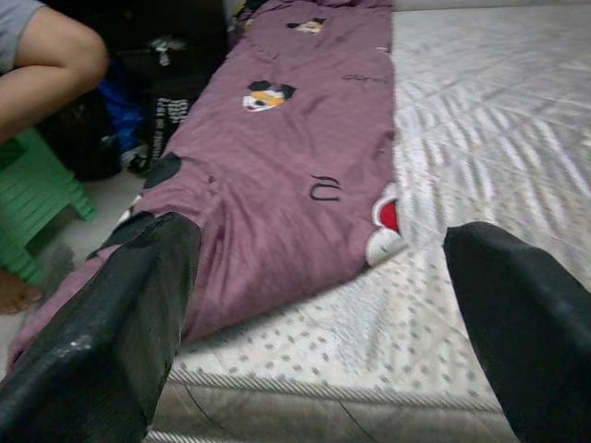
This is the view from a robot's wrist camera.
Operator: What depth would a depth sensor at the camera report for the spot at pixel (404, 91)?
Robot: 801 mm
Operator: What depth would a depth sensor at the camera report for the spot at pixel (458, 142)?
Robot: 643 mm
Operator: Depth estimate for the spot at pixel (133, 299), please.
Robot: 62 mm
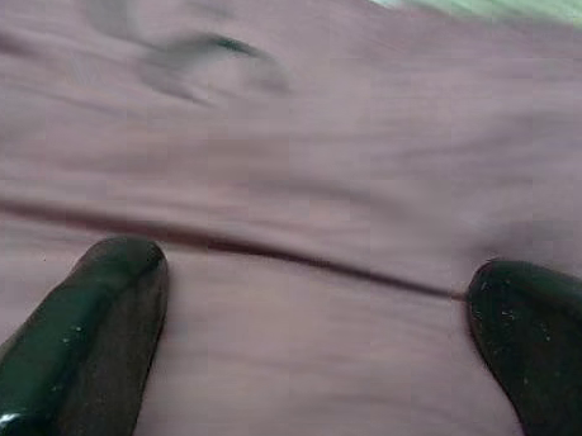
Operator: What depth would a depth sensor at the camera report for the spot at pixel (161, 240)?
Robot: 105 mm
Operator: What depth would a depth sensor at the camera report for the spot at pixel (219, 341)?
Robot: 93 mm
Operator: Depth estimate for the spot at pixel (495, 391), please.
Robot: 91 mm
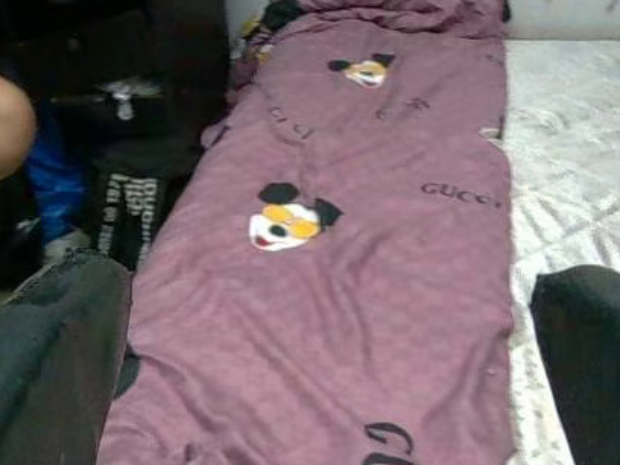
Operator: What depth would a depth sensor at the camera report for the spot at pixel (426, 113)?
Robot: 963 mm
Operator: What depth would a depth sensor at the camera report for the spot at pixel (256, 376)?
Robot: 558 mm
Operator: Depth estimate for the spot at pixel (619, 151), please.
Robot: 907 mm
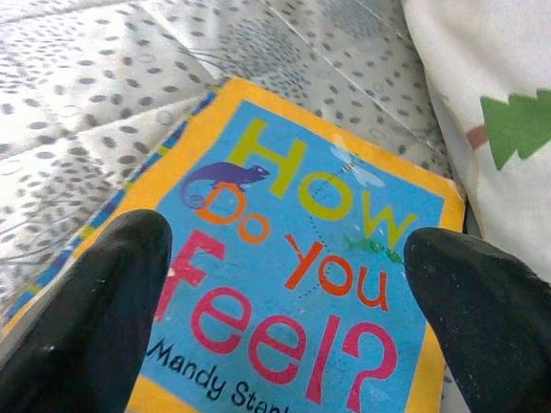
Operator: What depth would a depth sensor at the camera report for the spot at pixel (328, 195)?
Robot: 214 mm
Operator: What depth would a depth sensor at the camera report for the spot at pixel (526, 53)?
Robot: 186 mm
Operator: Depth estimate for the spot at pixel (327, 380), please.
Robot: 157 mm
